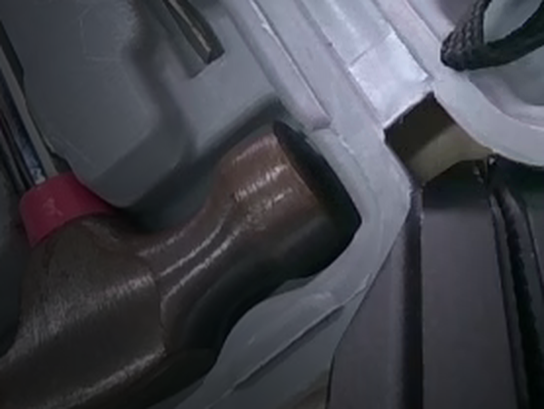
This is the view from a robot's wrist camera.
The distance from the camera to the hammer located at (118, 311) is 112 millimetres.
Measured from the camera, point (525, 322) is 68 millimetres away.
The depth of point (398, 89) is 97 millimetres.
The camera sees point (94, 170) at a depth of 119 millimetres.
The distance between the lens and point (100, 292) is 114 millimetres.
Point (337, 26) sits 103 millimetres from the camera.
